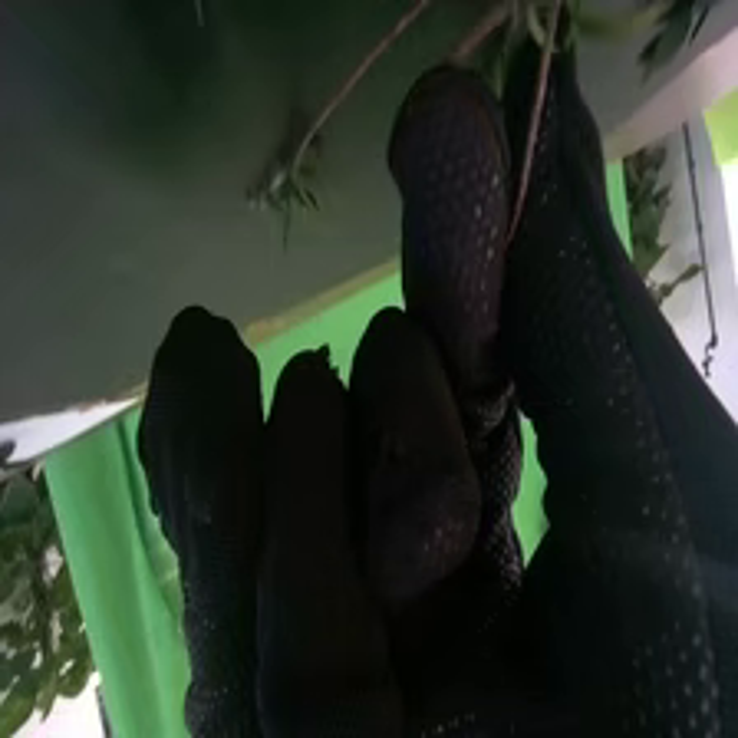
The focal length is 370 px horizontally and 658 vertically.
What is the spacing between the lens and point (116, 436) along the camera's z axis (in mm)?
1222

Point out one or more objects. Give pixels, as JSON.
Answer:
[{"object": "thin reddish stem", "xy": [532, 149]}]

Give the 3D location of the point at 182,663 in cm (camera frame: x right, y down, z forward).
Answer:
(-64.3, 56.7, 125.2)

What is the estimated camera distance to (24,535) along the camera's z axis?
2.39 metres

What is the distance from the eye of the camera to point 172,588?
4.070 feet

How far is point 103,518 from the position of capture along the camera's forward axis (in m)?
1.21

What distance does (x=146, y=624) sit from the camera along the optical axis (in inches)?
48.43

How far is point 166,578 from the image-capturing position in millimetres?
1236

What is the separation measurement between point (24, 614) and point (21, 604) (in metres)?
0.04

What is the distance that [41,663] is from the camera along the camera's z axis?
248.7 centimetres

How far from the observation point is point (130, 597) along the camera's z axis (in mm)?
1221

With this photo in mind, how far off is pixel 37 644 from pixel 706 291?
14.660 ft

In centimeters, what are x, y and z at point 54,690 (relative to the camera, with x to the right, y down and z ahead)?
(-215.4, 123.4, 250.4)
